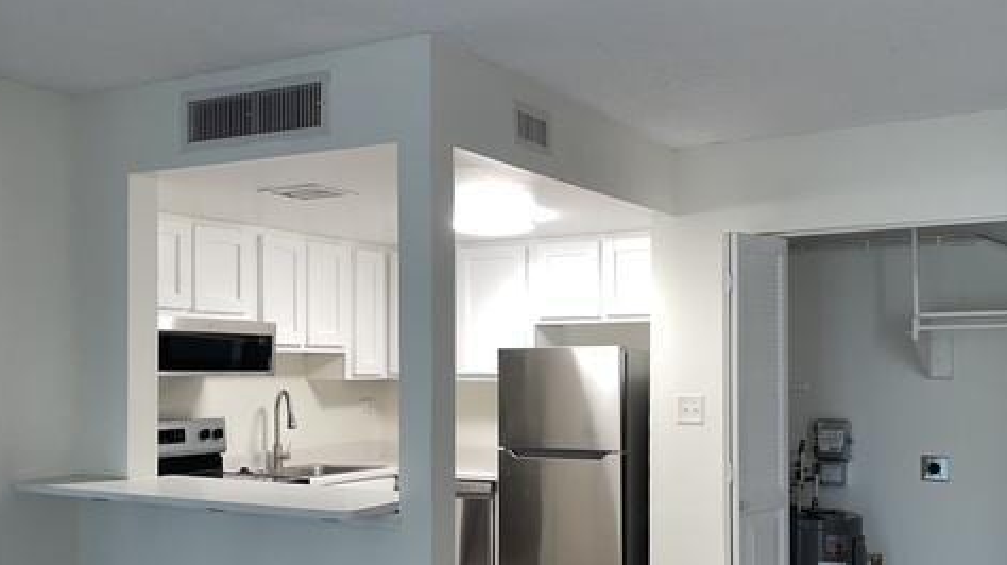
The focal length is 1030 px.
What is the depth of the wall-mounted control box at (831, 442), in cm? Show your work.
Endpoints: (831, 418), (831, 461)
Physical size ≈ 21.3 cm
Size in pixels = 461 − 418 = 43 px
Distance = focal length × physical size ÷ size in pixels = 1030 × 21.3 ÷ 43 = 510.2 cm
